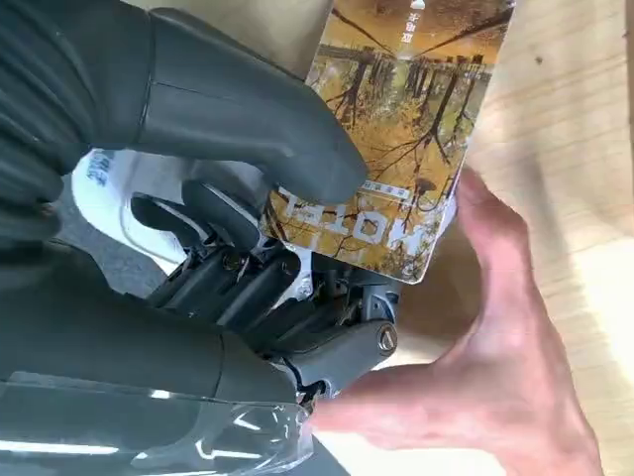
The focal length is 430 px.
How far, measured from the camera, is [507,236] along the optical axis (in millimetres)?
142

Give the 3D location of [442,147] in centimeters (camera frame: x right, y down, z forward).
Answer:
(3.5, -2.5, 11.6)

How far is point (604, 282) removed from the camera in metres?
0.19

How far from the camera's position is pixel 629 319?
204 mm

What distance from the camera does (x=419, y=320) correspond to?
0.744 feet

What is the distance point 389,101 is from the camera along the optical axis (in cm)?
12.2

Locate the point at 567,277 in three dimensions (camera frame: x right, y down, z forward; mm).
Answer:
(120, 19, 194)

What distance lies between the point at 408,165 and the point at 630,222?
0.405 feet

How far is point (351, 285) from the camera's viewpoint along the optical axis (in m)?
0.14

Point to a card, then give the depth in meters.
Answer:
(398,130), 0.121 meters

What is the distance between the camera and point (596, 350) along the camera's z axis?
219 mm

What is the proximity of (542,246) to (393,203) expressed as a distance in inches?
4.13

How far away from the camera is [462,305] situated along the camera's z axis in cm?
21.5

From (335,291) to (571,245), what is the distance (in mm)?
119
